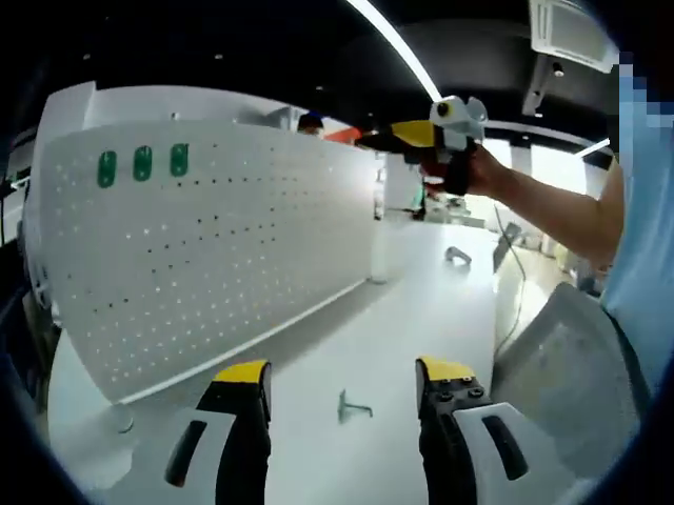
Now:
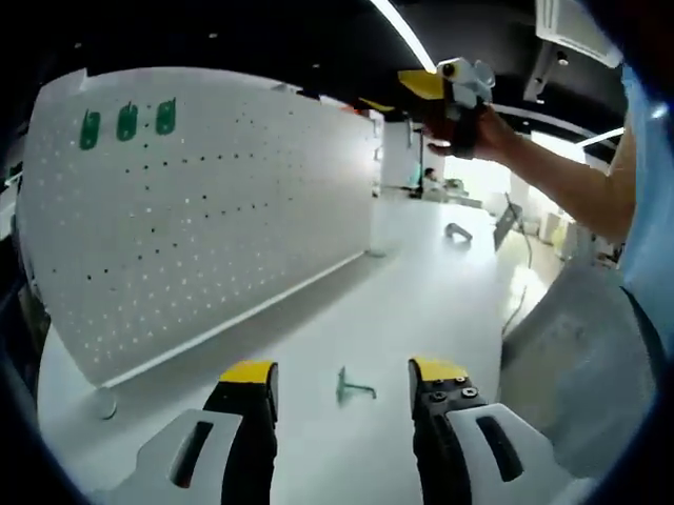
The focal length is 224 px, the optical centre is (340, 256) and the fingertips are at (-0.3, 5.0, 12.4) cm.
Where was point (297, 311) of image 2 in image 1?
[302, 339]
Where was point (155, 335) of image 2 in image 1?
[170, 358]
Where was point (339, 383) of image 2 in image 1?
[340, 403]
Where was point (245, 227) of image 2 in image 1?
[254, 258]
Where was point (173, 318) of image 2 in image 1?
[187, 344]
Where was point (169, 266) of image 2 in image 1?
[185, 298]
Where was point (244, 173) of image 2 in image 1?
[252, 206]
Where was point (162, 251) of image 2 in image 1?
[178, 284]
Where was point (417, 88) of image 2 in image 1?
[409, 139]
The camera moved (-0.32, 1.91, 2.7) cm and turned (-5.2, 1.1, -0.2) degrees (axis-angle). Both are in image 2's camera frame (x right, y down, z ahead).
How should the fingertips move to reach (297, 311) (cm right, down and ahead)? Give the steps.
Same point in image 1: (302, 339)
Lens distortion: small
Without the rotation = (302, 339) rotated by (5.2, -1.1, 0.2) degrees = (298, 317)
Disparity in y = 317 − 311 = 6 px, too small to triangulate
Estimated depth ≈ 36.5 cm
Right of the camera ≈ -7.2 cm
Down from the camera ≈ 9.3 cm
Offset = (right, down, depth) − fingertips = (-7.2, 9.3, 36.5) − (-0.3, 5.0, 12.4) = (-6.9, 4.3, 24.1) cm
Is that point where the fingertips would close? no
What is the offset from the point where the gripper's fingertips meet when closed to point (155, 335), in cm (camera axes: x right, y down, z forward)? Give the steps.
Same point in image 1: (170, 358)
Lens distortion: too large to triangulate
Estimated depth ≈ 21.0 cm
Right of the camera ≈ -24.8 cm
Down from the camera ≈ 10.6 cm
Offset = (right, down, depth) − fingertips = (-24.8, 10.6, 21.0) − (-0.3, 5.0, 12.4) = (-24.5, 5.6, 8.6) cm
Is that point where the fingertips would close? no
